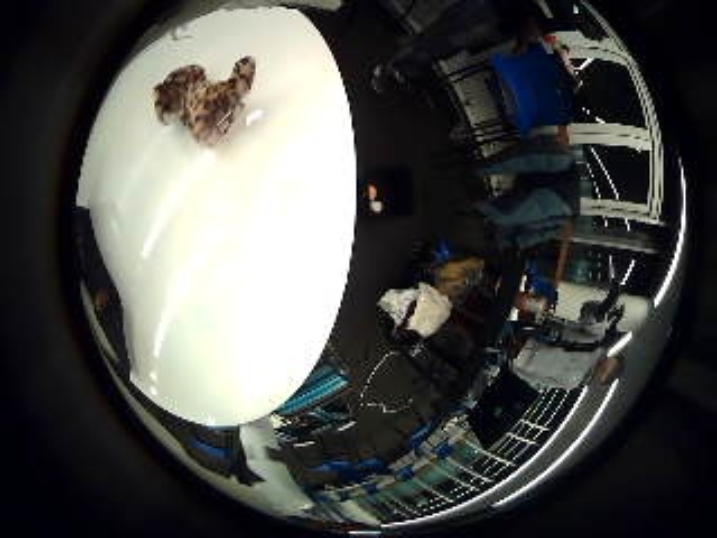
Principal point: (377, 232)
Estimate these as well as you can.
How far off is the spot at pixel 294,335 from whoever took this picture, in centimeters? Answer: Its depth is about 21.4 cm.
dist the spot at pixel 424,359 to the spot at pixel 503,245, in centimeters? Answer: It's about 137.2 cm.
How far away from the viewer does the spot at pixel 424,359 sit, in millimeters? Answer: 1425 mm, roughly.
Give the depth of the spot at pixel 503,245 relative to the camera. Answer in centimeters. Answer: I'd say 104.7 cm.
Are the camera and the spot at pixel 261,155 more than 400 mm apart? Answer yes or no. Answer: no
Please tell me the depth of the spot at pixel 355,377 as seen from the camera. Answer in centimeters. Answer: That's 110.3 cm.
